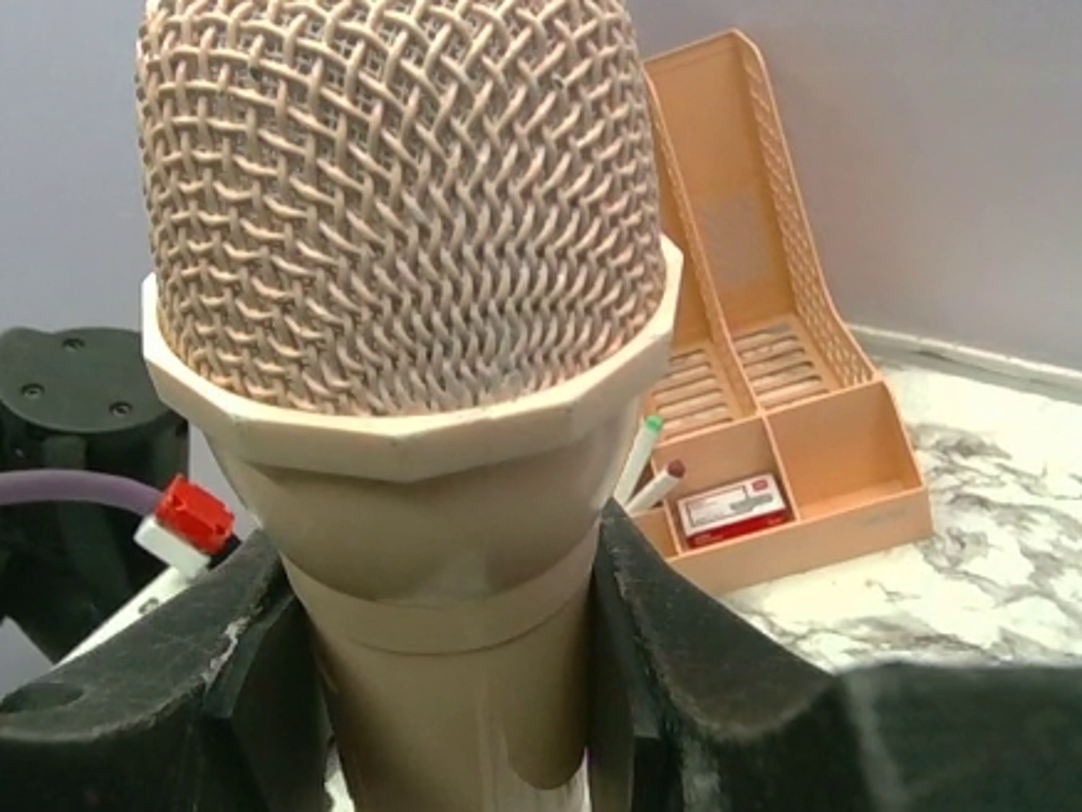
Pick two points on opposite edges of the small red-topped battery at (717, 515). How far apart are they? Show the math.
Actual size ≈ 7.0 cm
Edge pixels: (681, 526), (780, 496)
Size in pixels = √((780 − 681)² + (526 − 496)²) = 103 px
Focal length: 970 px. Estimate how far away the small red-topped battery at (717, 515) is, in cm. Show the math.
Depth = focal length × actual size / size in pixels = 970 × 7.0 / 103 = 65.9 cm
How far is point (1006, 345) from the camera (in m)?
0.76
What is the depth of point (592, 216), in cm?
7.6
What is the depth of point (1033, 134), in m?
0.65
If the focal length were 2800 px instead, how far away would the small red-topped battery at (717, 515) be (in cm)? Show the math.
Depth = focal length × actual size / size in pixels = 2800 × 7.0 / 103 = 190.3 cm
